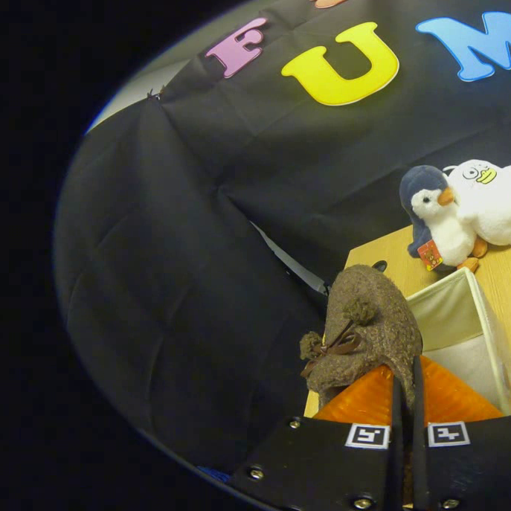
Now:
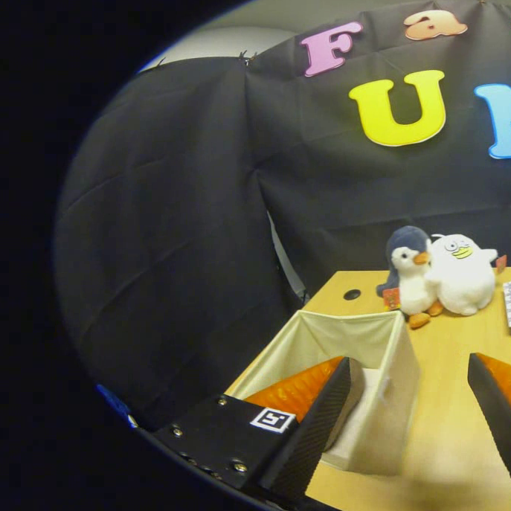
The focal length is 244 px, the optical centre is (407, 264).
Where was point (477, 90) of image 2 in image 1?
[419, 27]
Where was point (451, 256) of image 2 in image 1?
[476, 183]
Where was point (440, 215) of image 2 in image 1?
[435, 151]
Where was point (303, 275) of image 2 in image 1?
[316, 269]
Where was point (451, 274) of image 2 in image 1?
[483, 203]
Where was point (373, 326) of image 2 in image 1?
[440, 296]
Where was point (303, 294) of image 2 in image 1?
[324, 288]
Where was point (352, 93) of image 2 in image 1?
[285, 70]
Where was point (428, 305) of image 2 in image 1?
[472, 246]
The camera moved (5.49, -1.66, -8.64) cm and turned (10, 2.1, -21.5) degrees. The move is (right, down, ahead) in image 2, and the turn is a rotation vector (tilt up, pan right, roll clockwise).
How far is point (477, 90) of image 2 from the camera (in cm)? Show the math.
Same point in image 1: (419, 27)
Lens distortion: too large to triangulate
Estimated depth ≈ 54.5 cm
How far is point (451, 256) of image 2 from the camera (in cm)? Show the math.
Same point in image 1: (476, 183)
Lens distortion: too large to triangulate
Estimated depth ≈ 51.7 cm
